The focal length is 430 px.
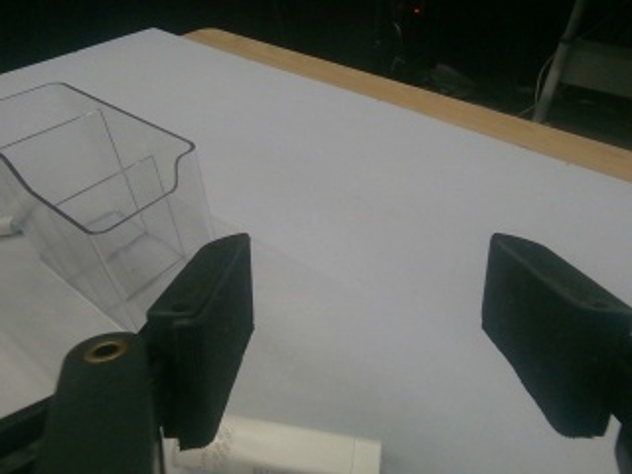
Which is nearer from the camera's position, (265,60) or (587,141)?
(587,141)

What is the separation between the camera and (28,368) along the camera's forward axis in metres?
0.231

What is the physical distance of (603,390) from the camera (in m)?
0.068

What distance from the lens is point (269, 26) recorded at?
57.06 inches

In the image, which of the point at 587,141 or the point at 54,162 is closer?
the point at 54,162

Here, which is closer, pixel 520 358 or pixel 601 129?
pixel 520 358

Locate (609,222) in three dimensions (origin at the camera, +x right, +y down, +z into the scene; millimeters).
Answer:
(221, -11, 317)

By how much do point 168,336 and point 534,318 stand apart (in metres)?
0.064

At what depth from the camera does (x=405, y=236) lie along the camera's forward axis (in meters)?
0.307

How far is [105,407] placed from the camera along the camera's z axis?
53 mm

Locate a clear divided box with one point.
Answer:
(89, 188)

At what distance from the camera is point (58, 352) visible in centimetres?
23.8

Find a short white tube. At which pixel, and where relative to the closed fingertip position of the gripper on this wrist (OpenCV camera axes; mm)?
(289,455), offset (-22, 83, 63)

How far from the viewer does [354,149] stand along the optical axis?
0.396 metres

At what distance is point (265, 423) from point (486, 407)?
11.1 centimetres

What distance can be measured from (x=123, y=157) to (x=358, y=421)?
198mm

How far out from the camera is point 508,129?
1.478ft

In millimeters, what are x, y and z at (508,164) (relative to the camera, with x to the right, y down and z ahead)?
(170, -64, 375)

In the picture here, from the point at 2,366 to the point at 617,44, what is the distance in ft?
6.377
